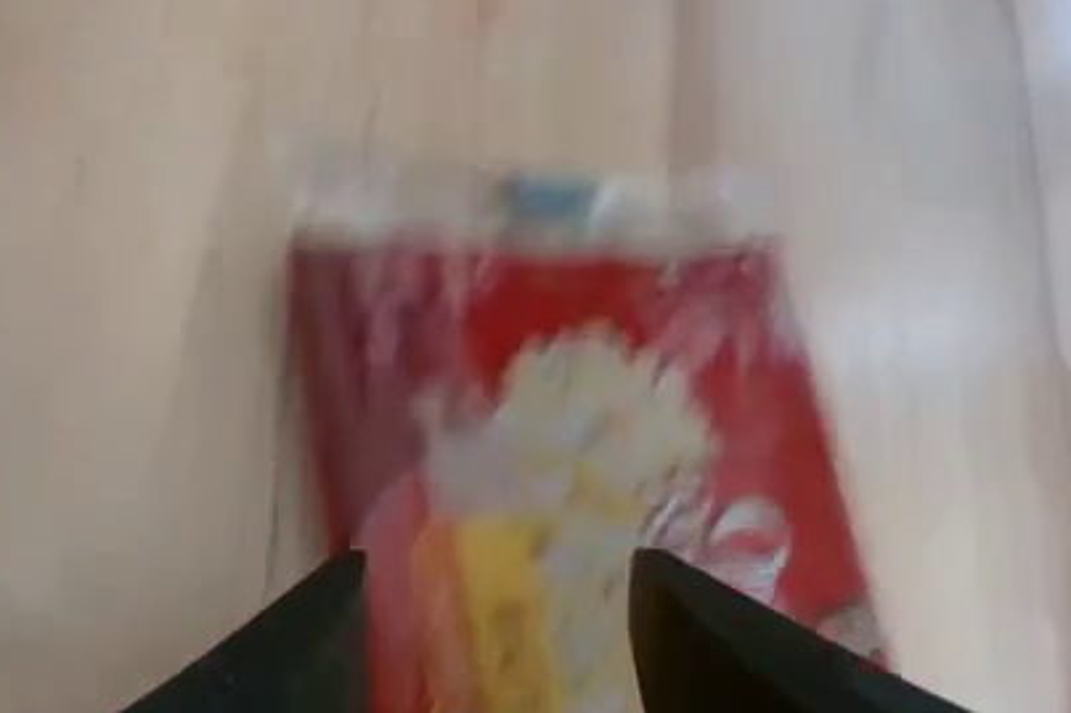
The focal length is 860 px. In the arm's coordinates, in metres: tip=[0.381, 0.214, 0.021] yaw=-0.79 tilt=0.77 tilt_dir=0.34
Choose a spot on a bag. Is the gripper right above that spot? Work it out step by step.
Bag: pixel (568, 483)
Spot straight below the gripper: (458, 597)
Offset right in the image ~ 0.020 m
Offset up in the image ~ 0.019 m
Image right, in the arm's axes = (cos(yaw), sin(yaw)) = (cos(-0.79), sin(-0.79)) = (0.704, -0.710)
Image up, in the arm's axes = (-sin(yaw), cos(yaw)) = (0.710, 0.704)
Move = offset right * image right + offset up * image up = 0.020 * (0.704, -0.710) + 0.019 * (0.710, 0.704) = (0.028, -0.001) m
Target = tip + move = (0.381, 0.214) + (0.028, -0.001) = (0.409, 0.213) m
Distance to move = sqrt(0.028**2 + (-0.001)**2) = 0.028 m
Lined up (within 0.02 m)? 0.028 >= 0.02, so no
